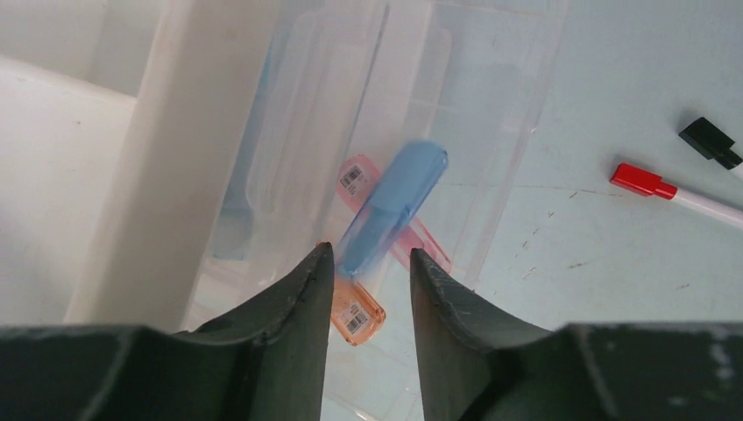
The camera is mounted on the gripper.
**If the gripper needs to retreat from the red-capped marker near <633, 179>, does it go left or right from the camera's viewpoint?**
left

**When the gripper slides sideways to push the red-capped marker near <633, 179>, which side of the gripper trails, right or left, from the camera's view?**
left

